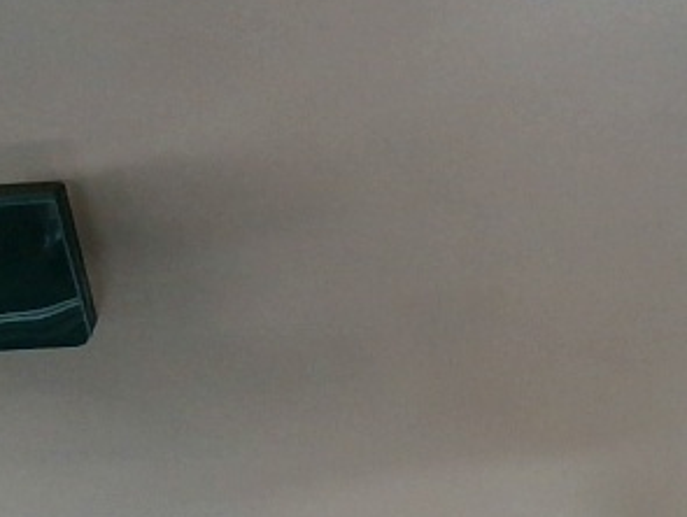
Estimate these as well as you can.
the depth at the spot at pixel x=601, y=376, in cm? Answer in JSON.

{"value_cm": 46.3}

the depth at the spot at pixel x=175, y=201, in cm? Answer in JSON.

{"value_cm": 42.7}

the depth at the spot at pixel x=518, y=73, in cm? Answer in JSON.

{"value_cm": 39.0}

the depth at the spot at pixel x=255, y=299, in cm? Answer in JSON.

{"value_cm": 45.1}

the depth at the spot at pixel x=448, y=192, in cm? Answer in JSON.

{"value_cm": 41.8}

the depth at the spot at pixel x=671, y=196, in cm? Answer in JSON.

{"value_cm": 41.4}

